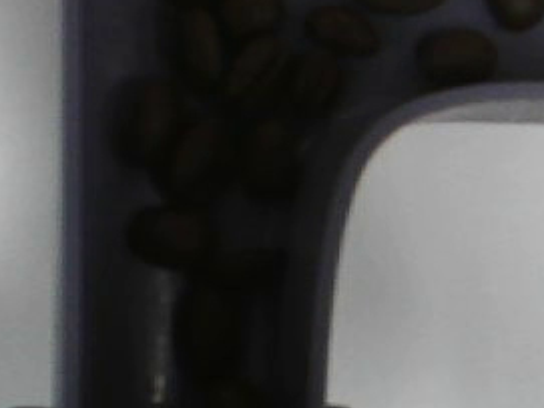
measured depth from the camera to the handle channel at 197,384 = 0.12 m.
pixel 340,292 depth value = 0.17 m.
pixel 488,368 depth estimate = 0.18 m.
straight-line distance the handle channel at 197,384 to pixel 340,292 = 0.06 m.
